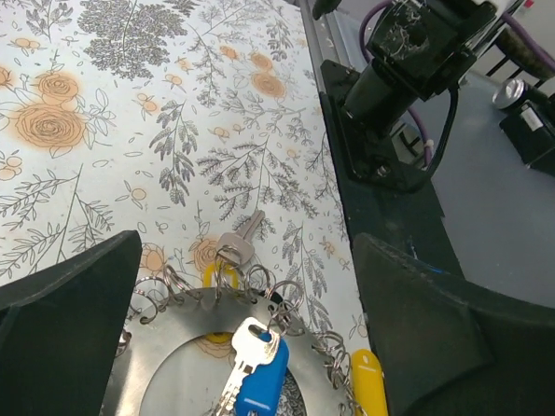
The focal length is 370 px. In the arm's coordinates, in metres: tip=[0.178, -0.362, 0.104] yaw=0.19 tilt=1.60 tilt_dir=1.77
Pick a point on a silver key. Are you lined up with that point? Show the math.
Silver key: at (234, 247)
Spot straight below the gripper: (191, 314)
Gap right in the picture ~ 0.024 m
Gap up in the picture ~ 0.051 m
Picture right, in the arm's axes = (cos(yaw), sin(yaw)) = (cos(0.19), sin(0.19)) = (0.982, 0.189)
Picture up, in the arm's axes = (-sin(yaw), cos(yaw)) = (-0.189, 0.982)
Move = gap right * picture right + gap up * picture up = 0.024 * (0.982, 0.189) + 0.051 * (-0.189, 0.982) = (0.014, 0.055) m
New position = tip + move = (0.178, -0.362) + (0.014, 0.055) = (0.192, -0.307) m
Length of the move = sqrt(0.014**2 + 0.055**2) = 0.057 m
Lined up (within 0.02 m)? 0.057 >= 0.02, so no
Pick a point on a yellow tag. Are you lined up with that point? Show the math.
Yellow tag: at (367, 373)
Spot straight below the gripper: (191, 314)
Gap right in the picture ~ 0.117 m
Gap up in the picture ~ -0.017 m
Picture right, in the arm's axes = (cos(yaw), sin(yaw)) = (cos(0.19), sin(0.19)) = (0.982, 0.189)
Picture up, in the arm's axes = (-sin(yaw), cos(yaw)) = (-0.189, 0.982)
Move = gap right * picture right + gap up * picture up = 0.117 * (0.982, 0.189) + (-0.017) * (-0.189, 0.982) = (0.118, 0.005) m
New position = tip + move = (0.178, -0.362) + (0.118, 0.005) = (0.296, -0.357) m
Length of the move = sqrt(0.118**2 + 0.005**2) = 0.118 m
Lined up (within 0.02 m)? 0.118 >= 0.02, so no
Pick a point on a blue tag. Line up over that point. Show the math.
Blue tag: at (259, 395)
Spot straight below the gripper: (191, 314)
Gap right in the picture ~ 0.042 m
Gap up in the picture ~ -0.038 m
Picture right, in the arm's axes = (cos(yaw), sin(yaw)) = (cos(0.19), sin(0.19)) = (0.982, 0.189)
Picture up, in the arm's axes = (-sin(yaw), cos(yaw)) = (-0.189, 0.982)
Move = gap right * picture right + gap up * picture up = 0.042 * (0.982, 0.189) + (-0.038) * (-0.189, 0.982) = (0.048, -0.029) m
New position = tip + move = (0.178, -0.362) + (0.048, -0.029) = (0.226, -0.391) m
Length of the move = sqrt(0.048**2 + (-0.029)**2) = 0.056 m
Lined up to begin with (within 0.02 m)? 0.056 >= 0.02, so no
